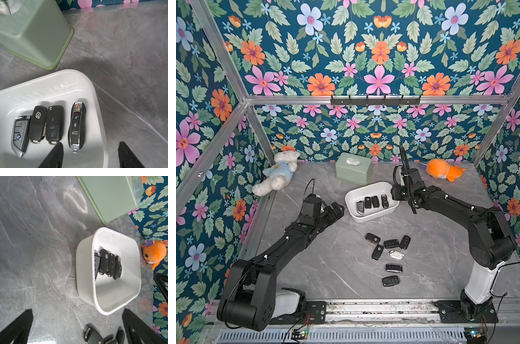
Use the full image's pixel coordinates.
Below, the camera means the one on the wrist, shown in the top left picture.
(1) side-to-side offset of the chrome-edged key at pixel (76,126) from fingertips
Report lengths in inches. Count right as positive.
Solution: -0.8
(2) How much further along its pointing direction must the tool tip go to reach the level of the chrome-edged key at pixel (76,126) (inches)?
Solution: 3.0
